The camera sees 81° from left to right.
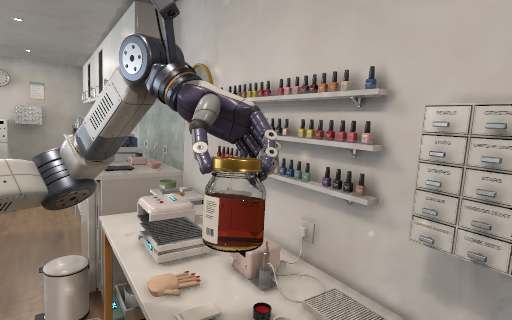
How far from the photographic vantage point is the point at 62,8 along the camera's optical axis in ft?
8.949

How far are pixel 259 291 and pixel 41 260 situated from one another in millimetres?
2606

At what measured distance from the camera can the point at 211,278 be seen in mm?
1081

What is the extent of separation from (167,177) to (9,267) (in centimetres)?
161.9

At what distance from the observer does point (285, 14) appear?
1.329 metres

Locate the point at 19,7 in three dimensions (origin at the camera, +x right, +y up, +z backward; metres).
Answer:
(-2.158, 1.391, -2.762)

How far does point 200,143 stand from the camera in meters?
0.344

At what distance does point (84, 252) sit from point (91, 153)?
7.431ft

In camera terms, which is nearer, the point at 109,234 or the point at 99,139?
the point at 99,139

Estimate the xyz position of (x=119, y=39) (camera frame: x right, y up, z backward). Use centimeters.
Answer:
(-127.2, 112.3, -282.2)

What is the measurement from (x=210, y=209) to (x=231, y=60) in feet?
5.040

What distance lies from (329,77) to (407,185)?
19.01 inches

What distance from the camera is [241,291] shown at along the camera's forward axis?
1.008m

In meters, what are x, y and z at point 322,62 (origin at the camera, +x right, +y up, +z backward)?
(0.254, 0.373, -1.158)

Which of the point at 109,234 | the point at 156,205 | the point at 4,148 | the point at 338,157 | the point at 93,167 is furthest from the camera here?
the point at 4,148

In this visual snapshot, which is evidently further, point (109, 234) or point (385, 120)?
point (109, 234)

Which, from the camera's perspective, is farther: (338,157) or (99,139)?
(338,157)

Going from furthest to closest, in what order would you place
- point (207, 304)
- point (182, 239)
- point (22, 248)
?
point (22, 248) > point (182, 239) > point (207, 304)

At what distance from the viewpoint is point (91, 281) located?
217.6 cm

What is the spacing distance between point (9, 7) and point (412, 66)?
350.0cm

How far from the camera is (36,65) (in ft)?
18.375

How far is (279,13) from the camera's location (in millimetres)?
1363

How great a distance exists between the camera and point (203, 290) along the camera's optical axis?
39.46 inches
